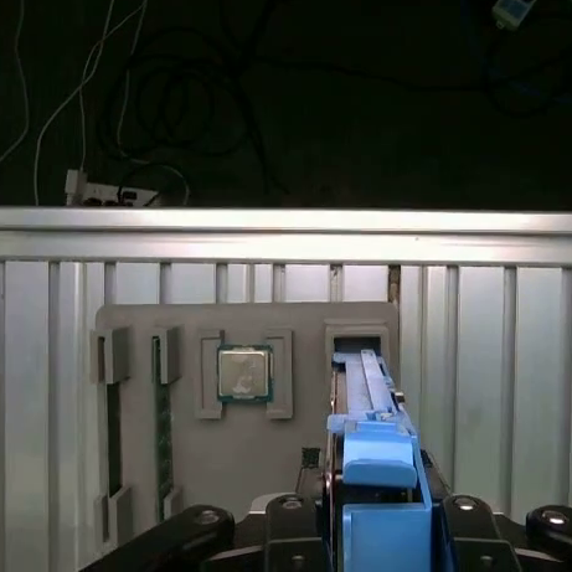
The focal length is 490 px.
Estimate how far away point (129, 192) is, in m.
1.15
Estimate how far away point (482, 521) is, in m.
0.10
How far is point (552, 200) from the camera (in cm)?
116.0
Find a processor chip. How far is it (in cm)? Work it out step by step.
Position in the image: (243, 366)
Endpoints: (245, 346), (245, 401)
Span in the image = 401 − 346 = 55 px
True span ≈ 3.6 cm
Distance from the camera = focal length × true span ÷ span in the image = 490 × 3.6 ÷ 55 = 32.1 cm
